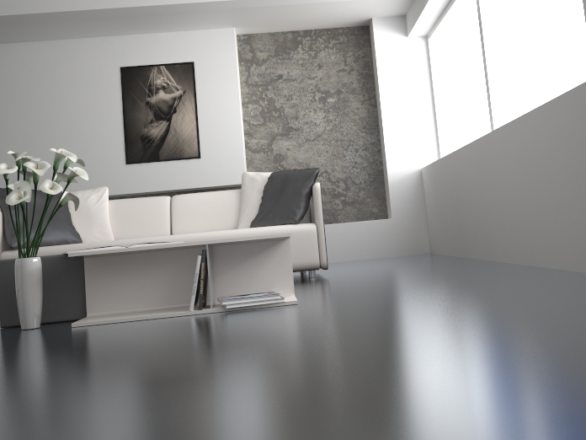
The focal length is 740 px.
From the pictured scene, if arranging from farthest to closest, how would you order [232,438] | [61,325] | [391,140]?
[391,140] > [61,325] > [232,438]

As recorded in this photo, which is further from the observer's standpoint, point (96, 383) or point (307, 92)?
point (307, 92)

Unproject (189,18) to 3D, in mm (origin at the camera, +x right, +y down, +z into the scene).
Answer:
(-1013, -1968, 7203)

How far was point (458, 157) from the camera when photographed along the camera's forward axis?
5862 millimetres

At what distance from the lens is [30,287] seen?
3.39 metres

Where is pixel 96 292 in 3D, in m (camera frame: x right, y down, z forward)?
(-0.91, 0.33, 3.58)

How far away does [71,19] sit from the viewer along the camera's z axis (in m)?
6.98

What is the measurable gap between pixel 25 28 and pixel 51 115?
90cm

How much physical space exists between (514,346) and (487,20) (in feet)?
14.2

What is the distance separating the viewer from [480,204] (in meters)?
5.33

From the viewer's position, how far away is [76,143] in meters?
7.59

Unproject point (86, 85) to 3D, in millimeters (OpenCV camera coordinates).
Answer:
(-2097, -1369, 7598)

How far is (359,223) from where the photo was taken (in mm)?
7568

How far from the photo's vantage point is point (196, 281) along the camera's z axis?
3.32 m

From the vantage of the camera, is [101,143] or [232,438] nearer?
[232,438]

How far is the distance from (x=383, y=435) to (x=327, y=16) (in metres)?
6.78

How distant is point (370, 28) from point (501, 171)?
365 cm

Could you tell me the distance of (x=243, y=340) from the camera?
2303mm

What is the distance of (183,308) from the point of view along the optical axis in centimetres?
349

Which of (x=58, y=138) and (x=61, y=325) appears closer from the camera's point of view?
(x=61, y=325)

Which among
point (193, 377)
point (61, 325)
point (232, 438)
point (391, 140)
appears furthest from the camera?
point (391, 140)

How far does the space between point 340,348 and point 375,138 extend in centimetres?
608

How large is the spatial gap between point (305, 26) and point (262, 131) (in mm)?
1212
